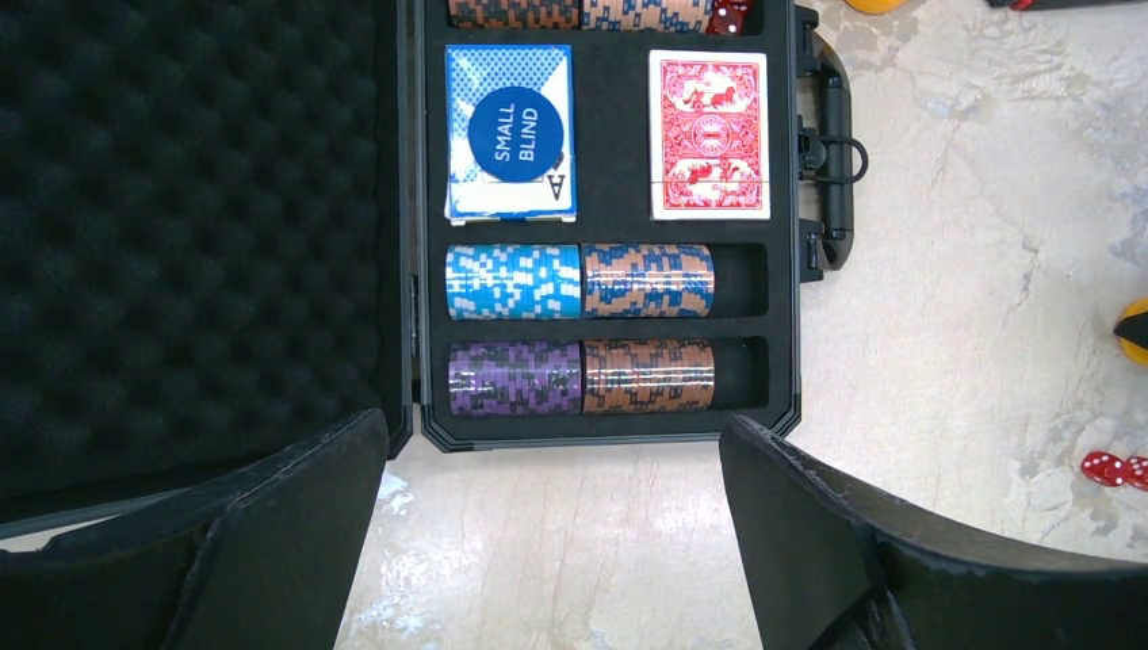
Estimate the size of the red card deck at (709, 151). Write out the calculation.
Actual size ≈ 8.9 cm
Opposite edges: (708, 54), (710, 219)
Size in the image = sqrt((710 - 708)^2 + (219 - 54)^2) = 165 px
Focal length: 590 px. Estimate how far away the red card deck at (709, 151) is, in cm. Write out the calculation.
Distance from the camera = focal length * actual size / size in the image = 590 * 8.9 / 165 = 31.8 cm
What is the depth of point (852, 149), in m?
0.386
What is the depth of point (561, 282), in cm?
29.6
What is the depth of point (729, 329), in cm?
32.2
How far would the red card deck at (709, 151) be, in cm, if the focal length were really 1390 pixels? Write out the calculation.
Distance from the camera = focal length * actual size / size in the image = 1390 * 8.9 / 165 = 75.0 cm
